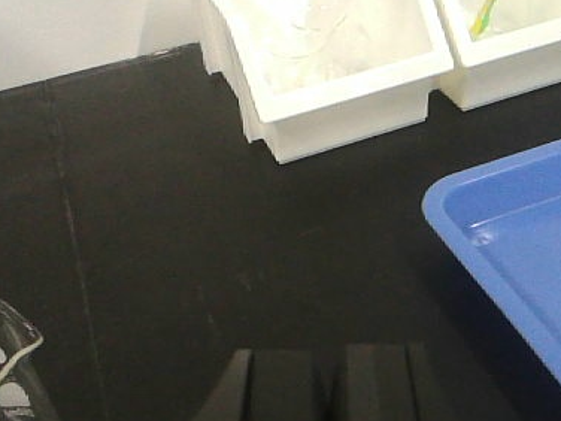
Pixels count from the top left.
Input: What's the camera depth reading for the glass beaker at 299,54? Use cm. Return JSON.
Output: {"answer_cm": 67.1}
